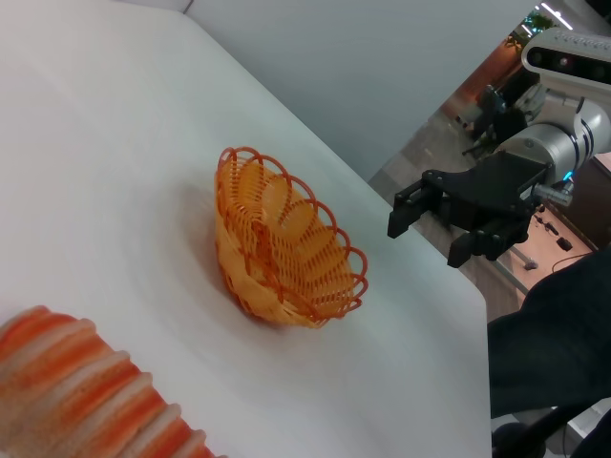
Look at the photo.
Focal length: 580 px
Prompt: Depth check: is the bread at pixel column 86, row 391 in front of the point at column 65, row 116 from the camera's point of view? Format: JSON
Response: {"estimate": true}

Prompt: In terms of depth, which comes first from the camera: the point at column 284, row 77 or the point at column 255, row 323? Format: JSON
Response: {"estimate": "point at column 255, row 323"}

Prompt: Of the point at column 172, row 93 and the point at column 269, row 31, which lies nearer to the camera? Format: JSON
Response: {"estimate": "point at column 172, row 93"}

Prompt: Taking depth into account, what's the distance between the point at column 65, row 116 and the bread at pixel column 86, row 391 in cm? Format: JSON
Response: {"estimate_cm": 25.5}

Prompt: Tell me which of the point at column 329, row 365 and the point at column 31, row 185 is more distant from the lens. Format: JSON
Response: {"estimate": "point at column 329, row 365"}

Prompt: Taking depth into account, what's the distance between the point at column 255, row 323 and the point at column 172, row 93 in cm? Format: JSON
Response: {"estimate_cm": 28.4}

